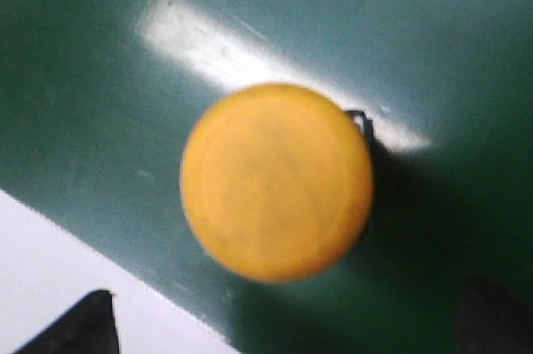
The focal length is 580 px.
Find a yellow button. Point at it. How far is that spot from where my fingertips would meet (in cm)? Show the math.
Where the fingertips would meet: at (293, 328), depth ~ 11.7 cm
Yellow button: at (277, 179), depth ~ 10.7 cm
Forward = object depth - fingertip depth = 10.7 - 11.7 = -1.0 cm
Right of the fingertips ~ -0.3 cm
Down from the fingertips ~ -3.0 cm
Total distance = sqrt(forward**2 + right**2 + down**2) = sqrt((-1.0)**2 + (-0.3)**2 + (-3.0)**2) = 3.2 cm
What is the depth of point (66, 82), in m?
0.20
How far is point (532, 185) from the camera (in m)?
0.17
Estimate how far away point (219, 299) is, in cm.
19.3
